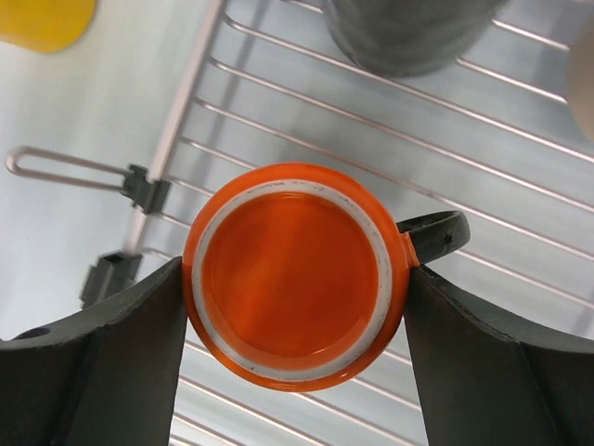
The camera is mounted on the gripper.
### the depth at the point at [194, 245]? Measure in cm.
I'd say 12.2 cm.

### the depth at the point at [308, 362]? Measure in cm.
I'd say 12.3 cm.

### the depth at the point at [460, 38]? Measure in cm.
I'd say 15.1 cm.

